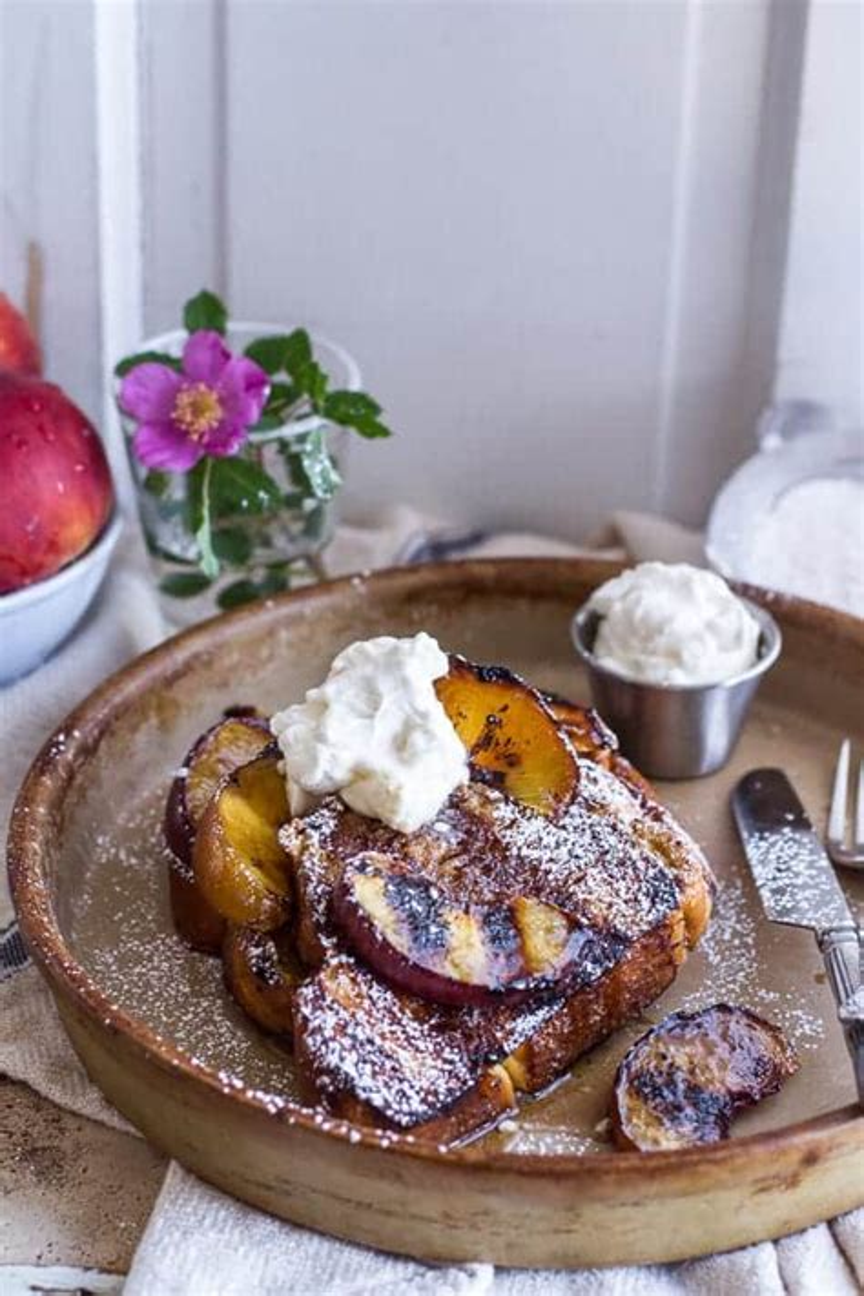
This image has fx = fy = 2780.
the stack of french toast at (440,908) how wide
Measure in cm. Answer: 14.1
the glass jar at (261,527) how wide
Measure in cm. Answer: 7.8
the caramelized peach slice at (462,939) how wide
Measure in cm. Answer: 2.5
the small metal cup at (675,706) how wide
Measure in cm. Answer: 5.8
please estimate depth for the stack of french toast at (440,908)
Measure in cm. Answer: 72.1
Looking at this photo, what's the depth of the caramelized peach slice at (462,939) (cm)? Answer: 71.4
